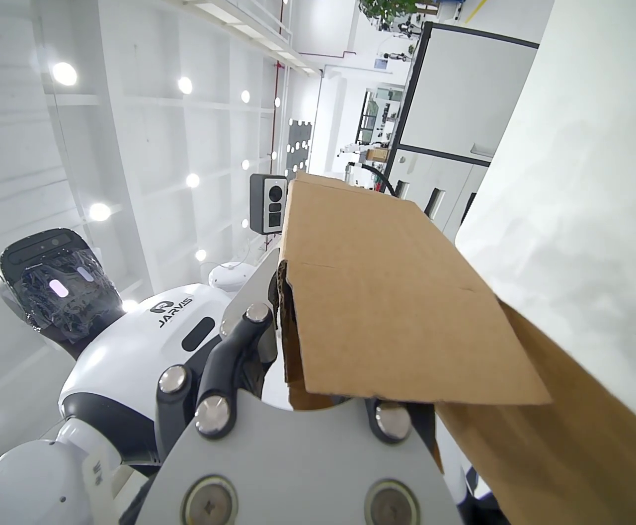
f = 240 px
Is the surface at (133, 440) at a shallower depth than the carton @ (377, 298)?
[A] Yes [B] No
[B] No
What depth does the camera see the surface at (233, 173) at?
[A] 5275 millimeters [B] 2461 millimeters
[A] 5275 millimeters
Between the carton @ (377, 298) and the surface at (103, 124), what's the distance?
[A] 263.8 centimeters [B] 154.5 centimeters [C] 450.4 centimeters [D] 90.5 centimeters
[C] 450.4 centimeters
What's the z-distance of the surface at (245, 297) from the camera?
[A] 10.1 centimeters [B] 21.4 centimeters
[A] 10.1 centimeters
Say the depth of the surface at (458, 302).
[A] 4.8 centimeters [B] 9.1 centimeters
[B] 9.1 centimeters
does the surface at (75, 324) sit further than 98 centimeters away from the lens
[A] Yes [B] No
[B] No
